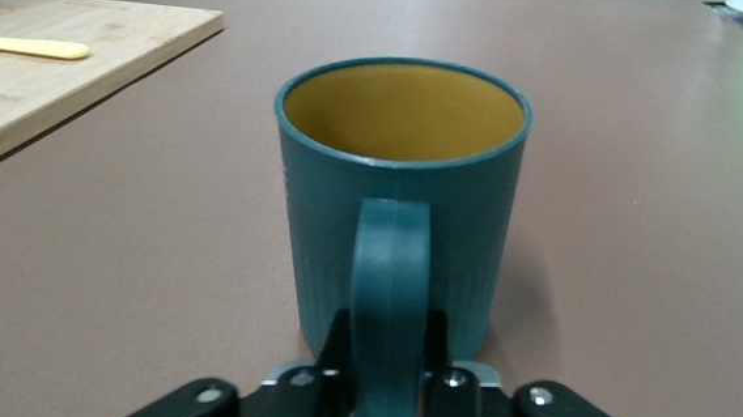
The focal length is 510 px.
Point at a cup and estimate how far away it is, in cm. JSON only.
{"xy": [402, 148], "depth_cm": 20.2}
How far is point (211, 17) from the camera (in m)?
0.488
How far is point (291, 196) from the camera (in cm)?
15.8
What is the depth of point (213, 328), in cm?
18.9
